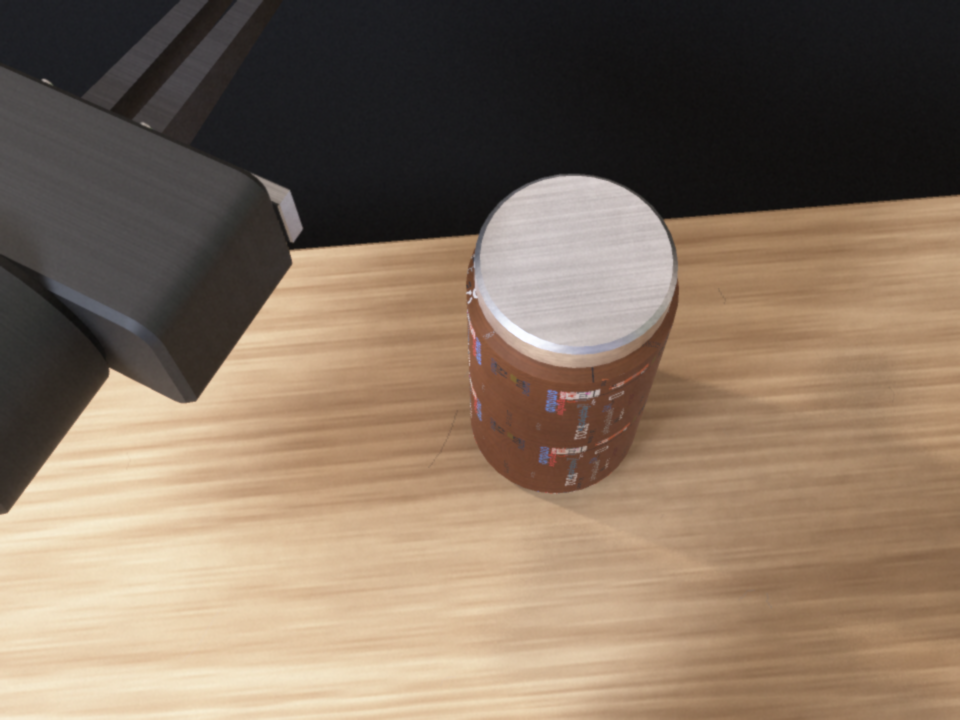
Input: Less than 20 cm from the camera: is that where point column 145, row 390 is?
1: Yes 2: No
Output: 2: No
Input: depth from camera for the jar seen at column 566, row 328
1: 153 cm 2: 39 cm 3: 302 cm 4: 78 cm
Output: 2: 39 cm
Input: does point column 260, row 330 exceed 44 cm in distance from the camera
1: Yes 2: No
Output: 1: Yes
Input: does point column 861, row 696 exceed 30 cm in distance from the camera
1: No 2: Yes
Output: 2: Yes
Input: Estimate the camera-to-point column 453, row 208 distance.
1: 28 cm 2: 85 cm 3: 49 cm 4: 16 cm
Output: 2: 85 cm
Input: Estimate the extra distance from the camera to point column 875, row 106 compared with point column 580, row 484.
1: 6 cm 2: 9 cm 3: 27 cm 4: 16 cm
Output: 3: 27 cm
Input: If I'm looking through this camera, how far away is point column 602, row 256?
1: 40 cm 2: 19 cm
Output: 1: 40 cm
